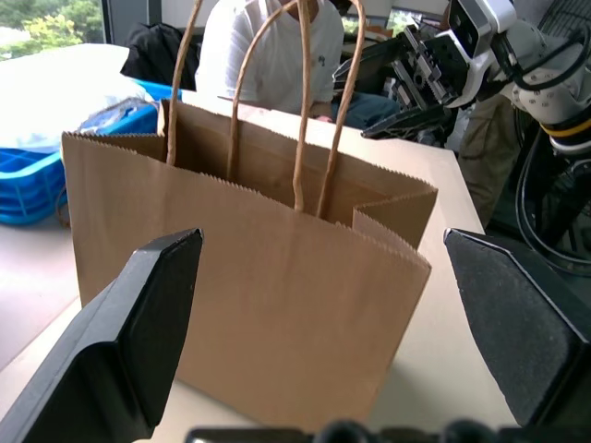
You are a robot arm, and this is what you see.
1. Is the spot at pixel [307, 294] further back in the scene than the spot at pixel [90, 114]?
no
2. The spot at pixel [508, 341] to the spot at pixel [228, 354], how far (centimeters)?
~16.7 cm
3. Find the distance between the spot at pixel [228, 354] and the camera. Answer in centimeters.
~21.1 cm
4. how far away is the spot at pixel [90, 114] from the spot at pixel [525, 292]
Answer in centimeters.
~49.8 cm
